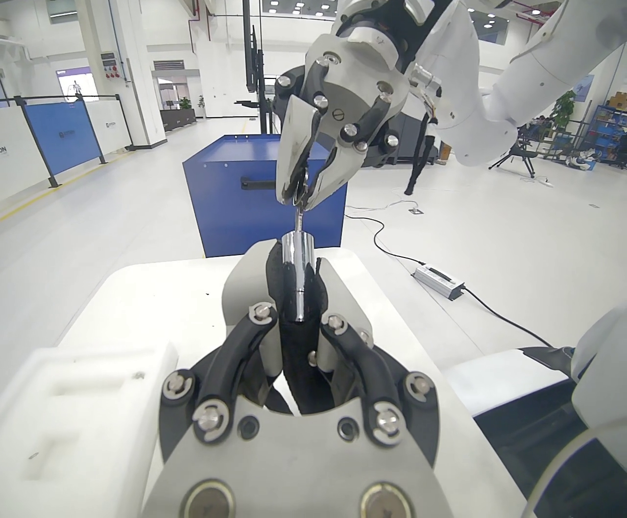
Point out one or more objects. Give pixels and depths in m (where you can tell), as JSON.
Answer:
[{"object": "chrome cylinder lock", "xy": [297, 265], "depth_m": 0.122}, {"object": "small metal key", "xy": [299, 221]}]

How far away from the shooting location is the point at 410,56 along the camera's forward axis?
0.17 metres

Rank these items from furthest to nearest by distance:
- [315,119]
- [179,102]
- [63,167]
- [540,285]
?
[179,102] > [63,167] > [540,285] > [315,119]

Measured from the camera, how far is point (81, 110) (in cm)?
362.5

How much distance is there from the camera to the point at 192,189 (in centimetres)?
57.3

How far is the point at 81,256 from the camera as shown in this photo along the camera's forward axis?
1696mm

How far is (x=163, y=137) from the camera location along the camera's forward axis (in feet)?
18.44

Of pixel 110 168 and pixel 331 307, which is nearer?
pixel 331 307

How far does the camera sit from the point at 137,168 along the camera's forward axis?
393.2 centimetres

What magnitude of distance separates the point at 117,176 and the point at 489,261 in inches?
190.96

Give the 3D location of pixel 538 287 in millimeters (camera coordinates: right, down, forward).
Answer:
(1597, 163, 1472)

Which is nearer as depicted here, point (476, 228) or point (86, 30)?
point (476, 228)

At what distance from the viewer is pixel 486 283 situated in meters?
1.51

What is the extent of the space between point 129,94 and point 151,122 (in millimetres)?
638

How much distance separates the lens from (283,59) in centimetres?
506.4

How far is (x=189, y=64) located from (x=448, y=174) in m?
6.59

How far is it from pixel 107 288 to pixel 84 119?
17.184 ft

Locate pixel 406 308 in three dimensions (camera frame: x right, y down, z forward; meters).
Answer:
(0.602, 0.256, 1.309)
